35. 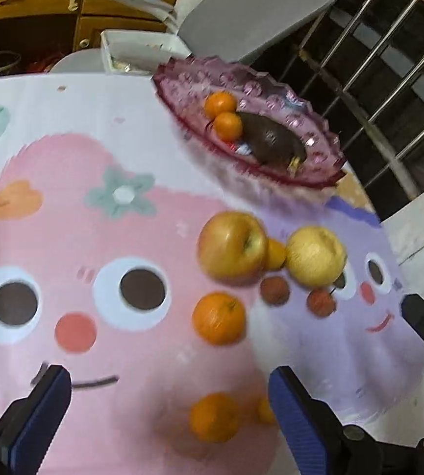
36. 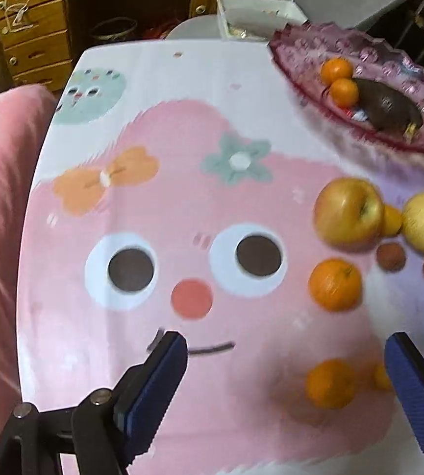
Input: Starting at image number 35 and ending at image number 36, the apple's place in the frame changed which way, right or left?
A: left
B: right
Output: B
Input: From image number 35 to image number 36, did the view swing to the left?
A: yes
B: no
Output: A
